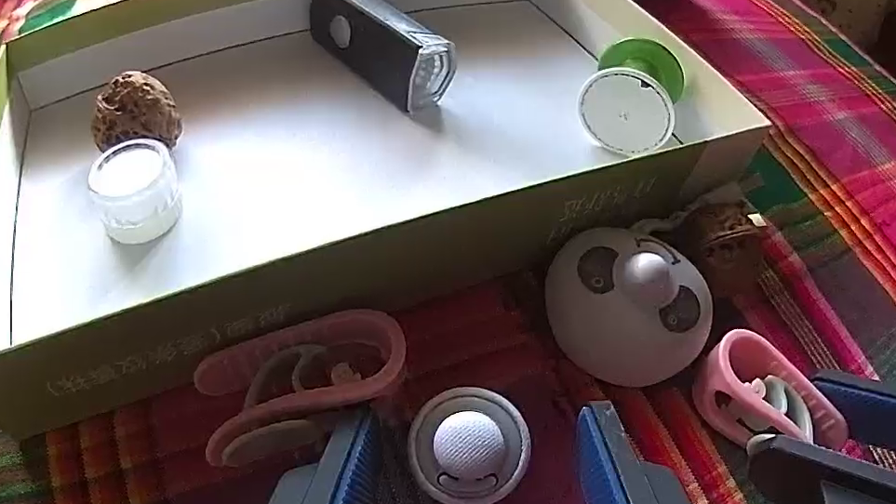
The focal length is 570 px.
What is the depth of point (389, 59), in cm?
18.6
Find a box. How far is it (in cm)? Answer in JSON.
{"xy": [319, 200], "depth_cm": 16.5}
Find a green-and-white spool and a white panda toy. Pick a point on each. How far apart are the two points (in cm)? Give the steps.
Green-and-white spool: pixel (624, 103), depth ≈ 18.2 cm
White panda toy: pixel (629, 309), depth ≈ 13.6 cm
Offset across the image ≈ 6.6 cm
Depth offset = 18.2 − 13.6 = 4.6 cm
Distance = √(offset across the image² + depth offset²) = √(6.6² + 4.6²) = 8.0 cm
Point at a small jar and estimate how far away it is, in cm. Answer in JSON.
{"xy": [133, 179], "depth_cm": 13.8}
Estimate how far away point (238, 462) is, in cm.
10.6
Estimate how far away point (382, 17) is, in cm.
18.2
